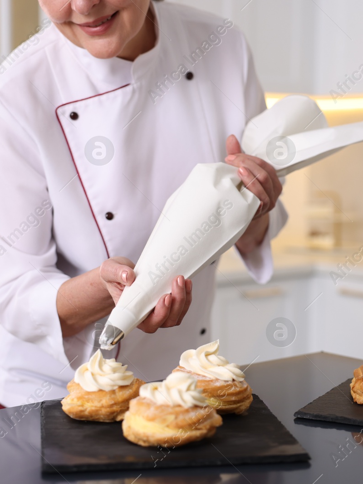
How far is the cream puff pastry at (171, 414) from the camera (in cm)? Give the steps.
Edge pixels: (123, 420), (222, 420)
Physical size: about 11.0 cm
Size in pixels = 222 - 123 = 99 px
Focal length: about 670 px
Depth = focal length * physical size / size in pixels = 670 * 11.0 / 99 = 74.4 cm
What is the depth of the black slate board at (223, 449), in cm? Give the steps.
Edge pixels: (40, 445), (298, 440)
Physical size: about 28.1 cm
Size in pixels = sqrt((298 - 40)^2 + (445 - 440)^2) = 258 px
Depth = focal length * physical size / size in pixels = 670 * 28.1 / 258 = 73.0 cm
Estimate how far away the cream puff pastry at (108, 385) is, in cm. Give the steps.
Edge pixels: (114, 359), (78, 419)
Physical size: about 8.6 cm
Size in pixels = sqrt((114 - 78)^2 + (419 - 359)^2) = 70 px
Depth = focal length * physical size / size in pixels = 670 * 8.6 / 70 = 82.3 cm
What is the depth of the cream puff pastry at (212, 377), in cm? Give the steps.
Edge pixels: (186, 350), (249, 406)
Physical size: about 10.8 cm
Size in pixels = sqrt((249 - 186)^2 + (406 - 350)^2) = 84 px
Depth = focal length * physical size / size in pixels = 670 * 10.8 / 84 = 86.1 cm
